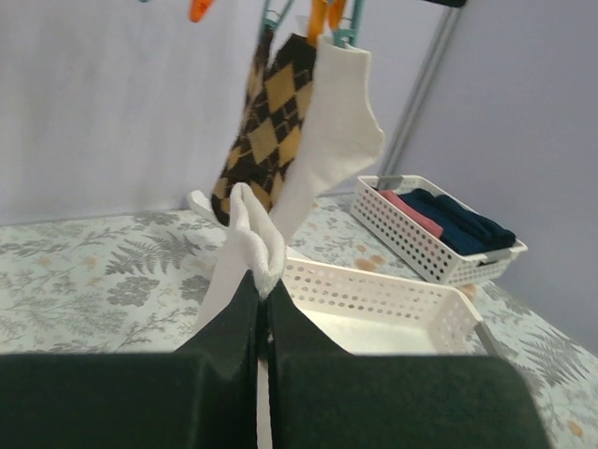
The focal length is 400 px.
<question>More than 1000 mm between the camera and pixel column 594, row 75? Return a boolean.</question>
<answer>False</answer>
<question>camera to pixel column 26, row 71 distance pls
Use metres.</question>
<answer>Roughly 0.496 m</answer>
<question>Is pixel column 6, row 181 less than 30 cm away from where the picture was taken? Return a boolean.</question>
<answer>False</answer>
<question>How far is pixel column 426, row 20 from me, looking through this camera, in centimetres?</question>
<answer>Roughly 87.1 cm</answer>
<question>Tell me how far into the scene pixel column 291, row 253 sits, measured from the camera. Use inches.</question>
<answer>Roughly 27.2 in</answer>
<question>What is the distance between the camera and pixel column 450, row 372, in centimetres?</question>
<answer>Roughly 3.4 cm</answer>
